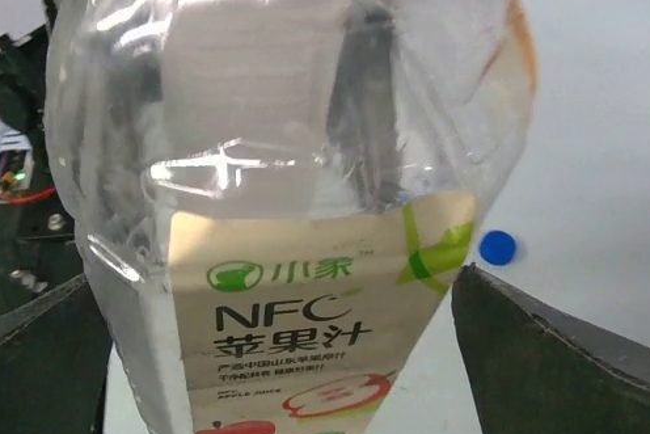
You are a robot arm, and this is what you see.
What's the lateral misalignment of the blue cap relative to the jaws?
185 millimetres to the right, approximately.
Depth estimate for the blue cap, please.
Estimated at 488 millimetres.
